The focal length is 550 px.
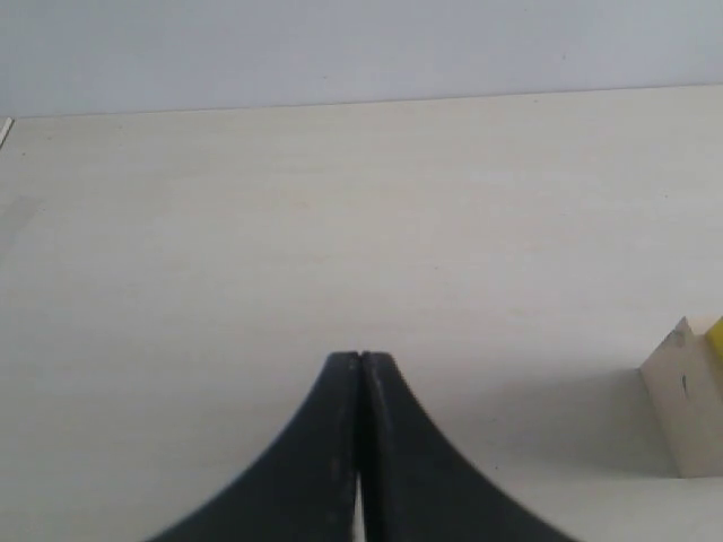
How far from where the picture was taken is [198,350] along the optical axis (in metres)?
0.45

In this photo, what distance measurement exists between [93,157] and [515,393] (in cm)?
47.7

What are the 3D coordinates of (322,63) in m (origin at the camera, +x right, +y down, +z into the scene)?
(-0.039, -0.192, 0.587)

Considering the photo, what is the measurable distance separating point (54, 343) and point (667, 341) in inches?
18.24

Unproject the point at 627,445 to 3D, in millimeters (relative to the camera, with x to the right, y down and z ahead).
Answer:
(187, 140, 393)

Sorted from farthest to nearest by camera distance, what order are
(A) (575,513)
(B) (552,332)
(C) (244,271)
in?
(C) (244,271) → (B) (552,332) → (A) (575,513)

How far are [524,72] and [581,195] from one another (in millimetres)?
160

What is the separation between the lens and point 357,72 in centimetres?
59.9

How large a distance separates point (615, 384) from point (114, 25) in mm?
545

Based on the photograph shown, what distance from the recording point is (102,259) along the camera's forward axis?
50.6 centimetres

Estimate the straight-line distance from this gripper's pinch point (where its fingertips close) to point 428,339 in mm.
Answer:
335

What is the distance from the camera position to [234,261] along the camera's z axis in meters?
0.50

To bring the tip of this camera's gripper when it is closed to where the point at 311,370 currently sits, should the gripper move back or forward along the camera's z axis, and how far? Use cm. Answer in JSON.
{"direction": "forward", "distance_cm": 31.4}

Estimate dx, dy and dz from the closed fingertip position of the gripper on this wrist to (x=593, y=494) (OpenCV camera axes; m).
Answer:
(0.154, 0.133, 0.255)

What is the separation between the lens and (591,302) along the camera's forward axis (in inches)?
18.29

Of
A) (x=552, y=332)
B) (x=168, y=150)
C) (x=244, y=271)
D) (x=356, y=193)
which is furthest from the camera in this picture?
(x=168, y=150)

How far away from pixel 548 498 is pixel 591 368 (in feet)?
0.35

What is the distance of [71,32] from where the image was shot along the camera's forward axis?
54.5 cm

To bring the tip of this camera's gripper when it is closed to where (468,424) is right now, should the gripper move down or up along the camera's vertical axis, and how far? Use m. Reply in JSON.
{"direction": "down", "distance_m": 0.097}

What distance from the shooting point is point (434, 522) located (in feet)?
0.20

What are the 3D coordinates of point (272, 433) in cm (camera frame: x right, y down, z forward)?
(-6.3, 13.6, 40.5)

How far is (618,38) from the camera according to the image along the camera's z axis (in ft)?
1.90

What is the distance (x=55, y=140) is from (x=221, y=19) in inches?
9.08

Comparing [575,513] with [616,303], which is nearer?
[575,513]

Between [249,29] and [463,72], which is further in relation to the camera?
[463,72]

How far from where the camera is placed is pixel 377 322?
458 mm

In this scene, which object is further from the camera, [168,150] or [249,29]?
[168,150]
